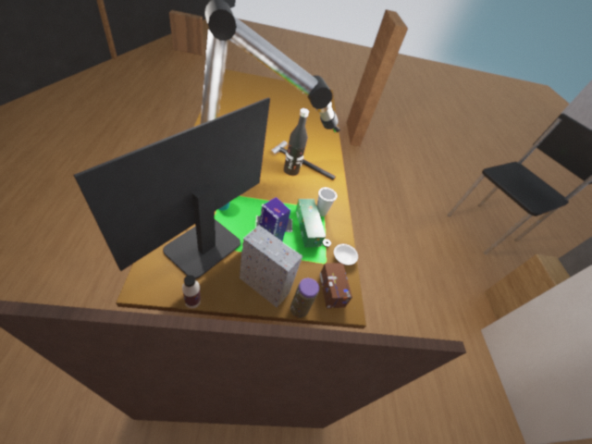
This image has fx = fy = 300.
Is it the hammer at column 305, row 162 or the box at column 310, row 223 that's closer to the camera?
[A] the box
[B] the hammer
[A]
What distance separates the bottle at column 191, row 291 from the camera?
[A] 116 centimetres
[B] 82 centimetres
[B]
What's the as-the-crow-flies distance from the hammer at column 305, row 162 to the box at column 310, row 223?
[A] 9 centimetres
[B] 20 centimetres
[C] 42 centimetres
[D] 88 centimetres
[C]
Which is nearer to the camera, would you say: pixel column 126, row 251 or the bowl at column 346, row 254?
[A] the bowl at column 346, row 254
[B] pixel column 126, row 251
[B]
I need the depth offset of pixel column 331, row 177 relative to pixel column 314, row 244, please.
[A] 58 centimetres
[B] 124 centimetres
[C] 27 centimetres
[C]
